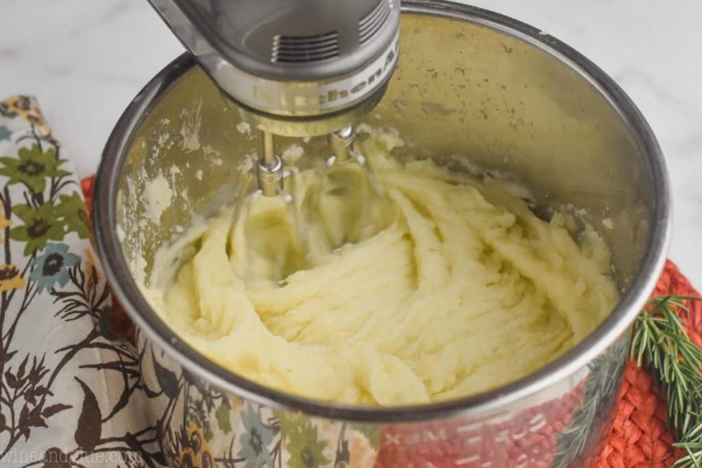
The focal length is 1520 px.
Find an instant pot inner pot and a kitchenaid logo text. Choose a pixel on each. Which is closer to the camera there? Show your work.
Instant pot inner pot: at (437, 119), depth ~ 71.4 cm
Kitchenaid logo text: at (334, 88), depth ~ 54.3 cm
Compare the depths: 54.3 < 71.4
Closer: kitchenaid logo text
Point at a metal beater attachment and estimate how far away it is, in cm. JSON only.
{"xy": [276, 229], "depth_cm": 70.2}
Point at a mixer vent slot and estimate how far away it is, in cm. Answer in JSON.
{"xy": [304, 48], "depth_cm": 53.1}
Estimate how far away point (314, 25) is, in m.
0.526
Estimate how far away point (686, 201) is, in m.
0.783
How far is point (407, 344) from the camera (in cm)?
65.2
